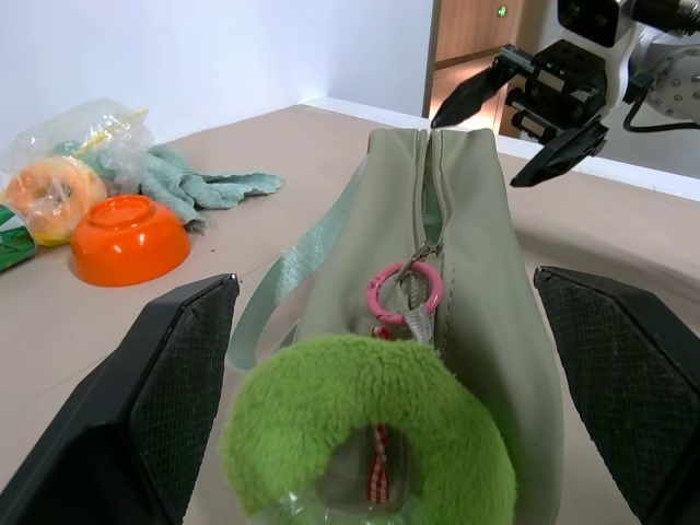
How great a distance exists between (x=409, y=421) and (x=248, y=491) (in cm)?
3.4

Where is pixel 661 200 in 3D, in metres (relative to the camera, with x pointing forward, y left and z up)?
(0.544, -0.396, 0.082)

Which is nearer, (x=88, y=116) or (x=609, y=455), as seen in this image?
(x=609, y=455)

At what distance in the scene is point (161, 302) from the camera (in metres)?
0.079

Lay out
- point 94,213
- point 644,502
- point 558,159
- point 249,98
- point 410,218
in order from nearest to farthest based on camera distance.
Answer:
point 644,502
point 410,218
point 558,159
point 94,213
point 249,98

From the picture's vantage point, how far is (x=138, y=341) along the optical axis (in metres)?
0.068

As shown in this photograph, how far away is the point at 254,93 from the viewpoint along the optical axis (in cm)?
81.9

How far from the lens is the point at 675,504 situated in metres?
0.061

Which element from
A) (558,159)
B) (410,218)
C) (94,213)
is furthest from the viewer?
(94,213)

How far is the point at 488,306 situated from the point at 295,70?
873 mm

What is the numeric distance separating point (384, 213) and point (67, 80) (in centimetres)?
60.7

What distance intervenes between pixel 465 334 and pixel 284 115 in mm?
806

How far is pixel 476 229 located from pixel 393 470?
86 millimetres

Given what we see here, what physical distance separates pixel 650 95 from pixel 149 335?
387 millimetres

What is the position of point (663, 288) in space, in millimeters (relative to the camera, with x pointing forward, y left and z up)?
(382, -279, -21)

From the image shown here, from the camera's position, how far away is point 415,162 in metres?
0.192

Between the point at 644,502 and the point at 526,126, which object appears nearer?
the point at 644,502

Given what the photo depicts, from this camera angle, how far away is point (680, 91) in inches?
12.00

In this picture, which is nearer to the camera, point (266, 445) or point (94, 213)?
point (266, 445)

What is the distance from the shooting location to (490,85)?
1.084ft

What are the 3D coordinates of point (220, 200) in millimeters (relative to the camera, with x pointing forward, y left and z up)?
(503, 154, 75)

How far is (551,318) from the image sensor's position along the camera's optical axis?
0.097 m

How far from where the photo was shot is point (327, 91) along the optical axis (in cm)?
96.6
